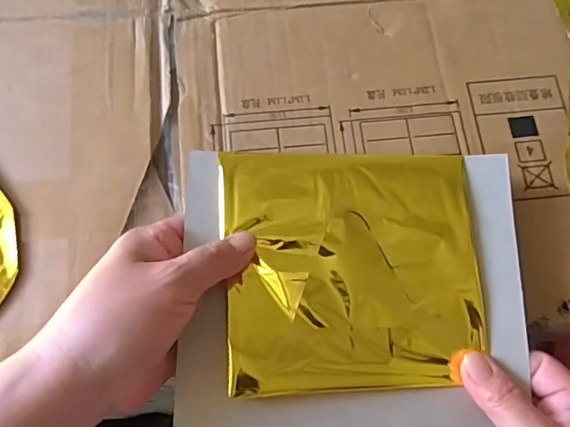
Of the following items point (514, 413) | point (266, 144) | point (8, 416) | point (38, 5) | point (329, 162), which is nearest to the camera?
point (8, 416)

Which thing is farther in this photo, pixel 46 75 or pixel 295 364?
pixel 46 75

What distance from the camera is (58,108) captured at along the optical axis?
0.336 metres

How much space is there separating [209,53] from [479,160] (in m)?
0.199

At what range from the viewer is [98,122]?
0.334 metres

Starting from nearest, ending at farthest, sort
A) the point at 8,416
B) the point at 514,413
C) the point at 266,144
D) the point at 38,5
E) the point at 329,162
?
the point at 8,416, the point at 514,413, the point at 329,162, the point at 266,144, the point at 38,5

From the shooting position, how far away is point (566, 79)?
1.152 feet

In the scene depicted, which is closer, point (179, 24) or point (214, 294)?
point (214, 294)

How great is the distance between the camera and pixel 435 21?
14.46 inches

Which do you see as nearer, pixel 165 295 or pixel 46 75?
pixel 165 295

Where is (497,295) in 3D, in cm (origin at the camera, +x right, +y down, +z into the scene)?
(12.1, 4.7, 28.1)

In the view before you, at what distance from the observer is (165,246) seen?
0.856ft

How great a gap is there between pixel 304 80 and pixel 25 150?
0.195m

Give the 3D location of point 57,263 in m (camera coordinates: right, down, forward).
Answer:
(-0.139, 0.031, 0.299)

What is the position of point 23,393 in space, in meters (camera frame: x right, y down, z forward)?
(-0.108, 0.074, 0.201)

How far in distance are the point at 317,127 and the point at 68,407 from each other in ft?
0.738

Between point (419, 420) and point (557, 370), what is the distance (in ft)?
0.263

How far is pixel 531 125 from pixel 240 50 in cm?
21.0

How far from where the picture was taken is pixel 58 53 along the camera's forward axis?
1.157 ft

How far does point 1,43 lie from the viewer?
0.356 metres

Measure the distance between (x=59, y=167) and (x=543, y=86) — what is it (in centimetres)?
33.8

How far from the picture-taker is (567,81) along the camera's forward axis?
35.1cm

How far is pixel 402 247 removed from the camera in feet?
0.933
